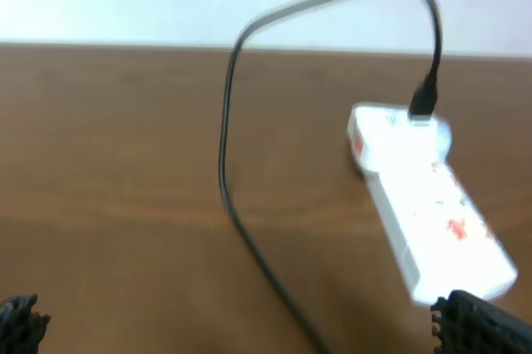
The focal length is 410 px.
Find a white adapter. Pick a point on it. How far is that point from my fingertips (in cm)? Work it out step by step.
Where the fingertips would meet: at (228, 334), depth ≈ 9.5 cm
White adapter: at (451, 257), depth ≈ 24.0 cm
Forward = object depth - fingertip depth = 24.0 - 9.5 = 14.5 cm
Right of the fingertips ≈ 13.2 cm
Down from the fingertips ≈ 0.8 cm
Distance = √(forward² + right² + down²) = √(14.5² + 13.2² + 0.8²) = 19.6 cm
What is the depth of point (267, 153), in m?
0.37
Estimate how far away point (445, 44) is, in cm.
56.1
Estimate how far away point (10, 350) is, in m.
0.09
